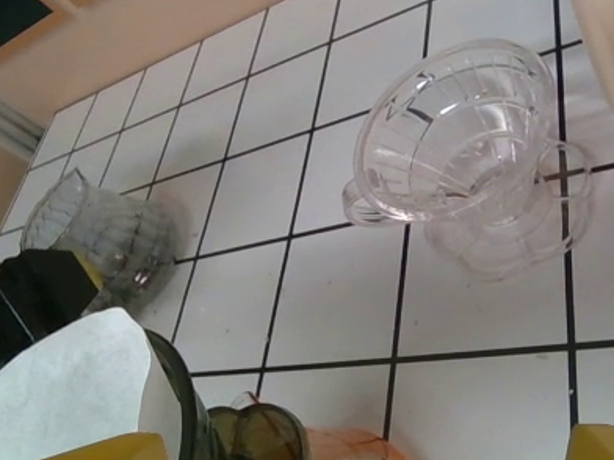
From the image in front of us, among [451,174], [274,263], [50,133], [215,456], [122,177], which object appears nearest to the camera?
[215,456]

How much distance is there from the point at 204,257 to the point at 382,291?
0.185 meters

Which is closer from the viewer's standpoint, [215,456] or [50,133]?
[215,456]

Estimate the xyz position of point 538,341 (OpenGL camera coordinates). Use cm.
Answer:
(11.5, -5.6, -30.1)

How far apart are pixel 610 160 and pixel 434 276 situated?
11.6 cm

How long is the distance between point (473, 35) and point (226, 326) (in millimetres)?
277

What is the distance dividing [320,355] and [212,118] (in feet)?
1.029

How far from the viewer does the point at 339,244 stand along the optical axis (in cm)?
42.1

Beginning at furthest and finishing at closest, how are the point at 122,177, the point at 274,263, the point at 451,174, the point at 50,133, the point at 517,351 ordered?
the point at 50,133
the point at 122,177
the point at 274,263
the point at 451,174
the point at 517,351

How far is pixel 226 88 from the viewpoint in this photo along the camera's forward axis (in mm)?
627

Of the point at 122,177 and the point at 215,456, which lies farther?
the point at 122,177

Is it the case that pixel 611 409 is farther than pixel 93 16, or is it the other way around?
pixel 93 16

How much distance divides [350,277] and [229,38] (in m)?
0.382

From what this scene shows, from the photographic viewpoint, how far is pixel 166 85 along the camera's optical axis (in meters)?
0.716

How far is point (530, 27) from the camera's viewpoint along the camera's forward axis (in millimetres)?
410

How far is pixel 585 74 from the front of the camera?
1.190 feet

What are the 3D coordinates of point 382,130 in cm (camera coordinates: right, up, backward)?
(4.1, 5.3, -33.0)

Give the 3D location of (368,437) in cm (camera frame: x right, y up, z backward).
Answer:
(3.3, -11.1, -32.8)

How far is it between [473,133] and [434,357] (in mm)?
126

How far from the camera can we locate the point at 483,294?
0.333 m

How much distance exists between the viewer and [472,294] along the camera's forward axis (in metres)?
0.338

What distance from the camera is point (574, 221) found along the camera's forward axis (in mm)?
318

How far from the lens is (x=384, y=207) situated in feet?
0.978
